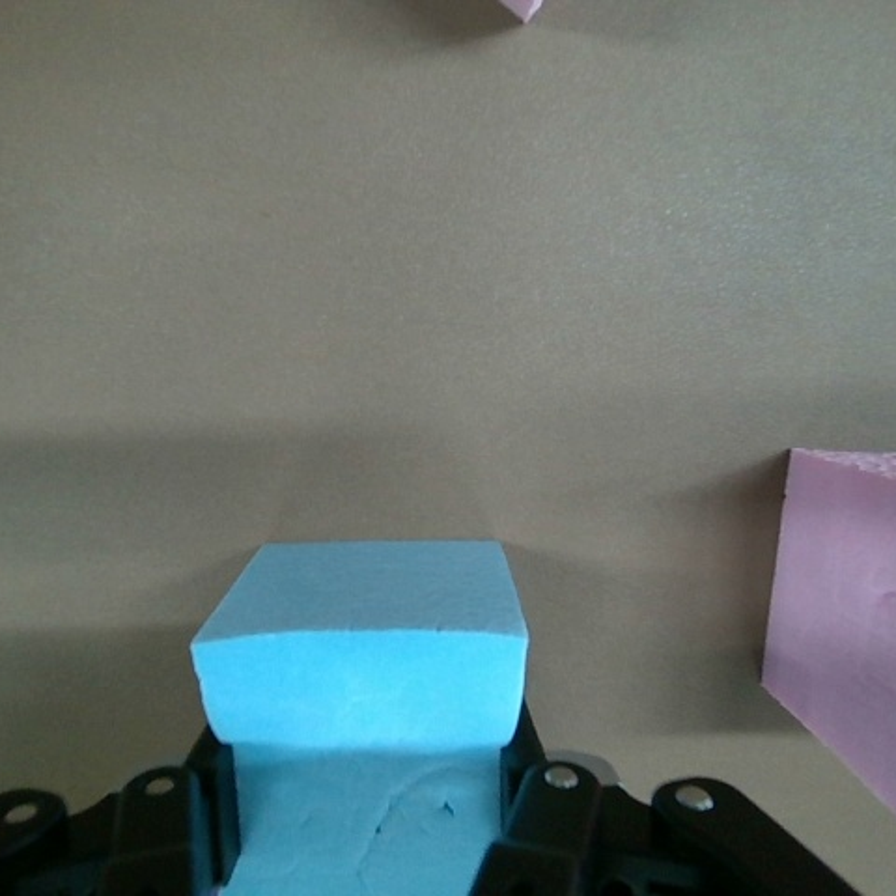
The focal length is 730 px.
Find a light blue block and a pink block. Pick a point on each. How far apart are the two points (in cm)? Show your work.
Light blue block: at (346, 644), depth ~ 11.9 cm
Pink block: at (893, 602), depth ~ 13.5 cm
Difference across the image ~ 10.1 cm
Depth difference = 13.5 - 11.9 = 1.6 cm
Total distance = sqrt(difference across the image**2 + depth difference**2) = sqrt(10.1**2 + 1.6**2) = 10.2 cm
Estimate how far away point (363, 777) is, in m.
0.125
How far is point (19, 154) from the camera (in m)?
0.168
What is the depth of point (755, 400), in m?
0.175
